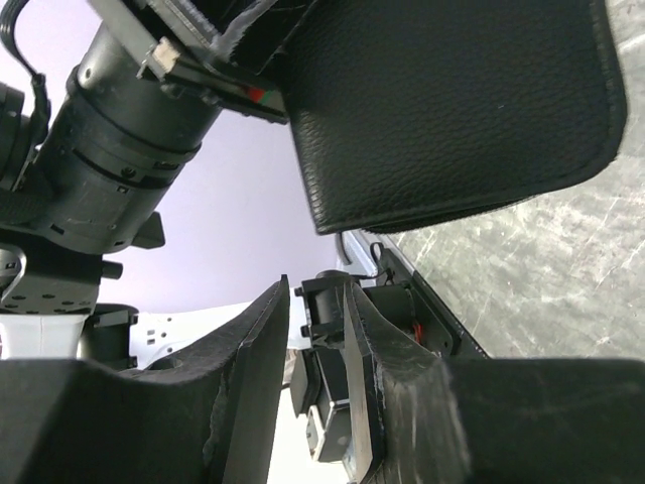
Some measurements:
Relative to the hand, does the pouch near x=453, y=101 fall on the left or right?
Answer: right
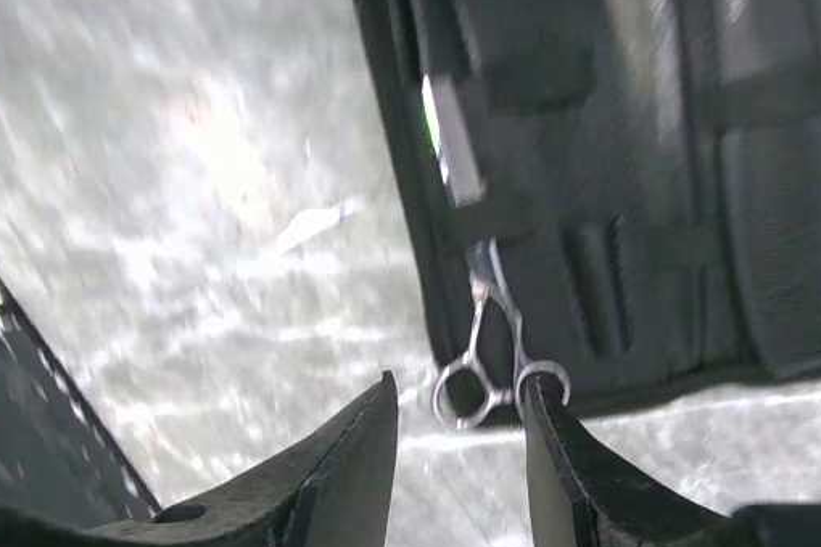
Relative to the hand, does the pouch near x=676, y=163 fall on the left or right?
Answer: right
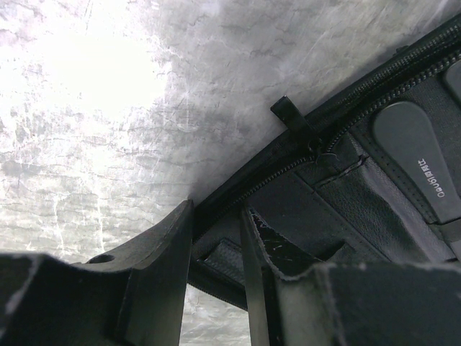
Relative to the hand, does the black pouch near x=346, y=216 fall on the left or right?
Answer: right
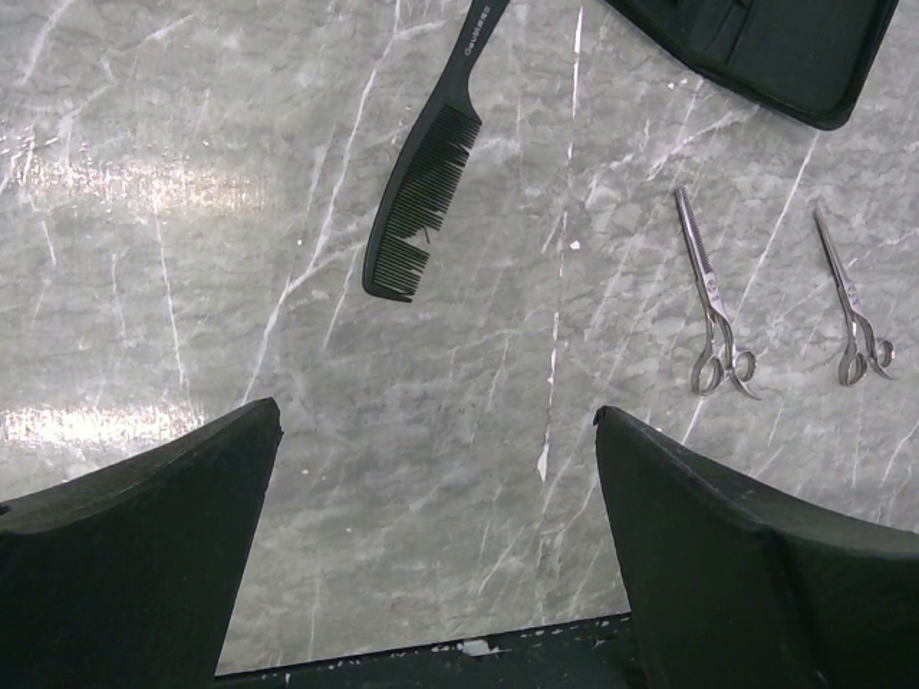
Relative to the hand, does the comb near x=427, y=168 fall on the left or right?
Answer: left
